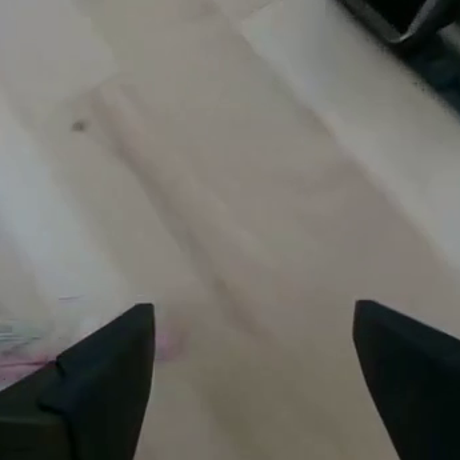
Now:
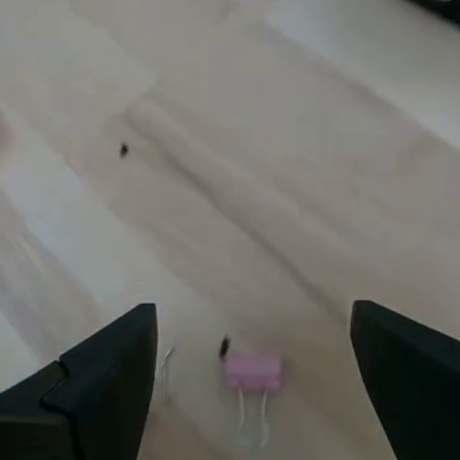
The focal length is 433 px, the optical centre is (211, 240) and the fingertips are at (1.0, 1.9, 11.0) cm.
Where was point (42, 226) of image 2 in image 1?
out of view
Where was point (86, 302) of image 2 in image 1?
[20, 262]
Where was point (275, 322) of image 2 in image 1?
[178, 302]
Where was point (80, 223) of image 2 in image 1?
[27, 187]
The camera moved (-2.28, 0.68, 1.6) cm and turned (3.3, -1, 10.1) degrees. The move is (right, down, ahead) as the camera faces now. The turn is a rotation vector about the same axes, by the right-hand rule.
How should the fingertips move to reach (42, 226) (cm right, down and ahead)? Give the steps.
In image 1: out of view, so can't triangulate
Depth by eye ≈ 14.5 cm
Right of the camera = (x − centre x) × depth / focal length = (42 − 211) × 14.5 / 433 = -5.7 cm
Down from the camera = (y − centre y) × depth / focal length = (226 − 240) × 14.5 / 433 = -0.5 cm
Offset = (right, down, depth) − fingertips = (-5.7, -0.5, 14.5) − (1.0, 1.9, 11.0) = (-6.7, -2.4, 3.5) cm
Between the fingers? no
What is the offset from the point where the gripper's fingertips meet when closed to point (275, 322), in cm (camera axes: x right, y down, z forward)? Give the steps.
In image 1: (178, 302)
Lens distortion: small
Corrected for the turn = (178, 302) rotated by (-3.3, 1, -10.1) degrees = (199, 332)
Shift in x = 199 − 275 = -76 px
Pixels from centre = 199 − 211 = -12 px
Depth = (focal length × move right − pixels from centre × move ahead) / shift = (433 × (-2.28) − (-12) × 1.6) / (-76) = (-987.24 − (-19.2)) / (-76) = -968.04 / (-76) = 12.7 cm
Right of the camera = (x − centre x) × depth / focal length = (275 − 211) × 12.7 / 433 = 1.9 cm
Down from the camera = (y − centre y) × depth / focal length = (322 − 240) × 12.7 / 433 = 2.4 cm
Offset = (right, down, depth) − fingertips = (1.9, 2.4, 12.7) − (1.0, 1.9, 11.0) = (0.9, 0.5, 1.7) cm
Between the fingers? maybe
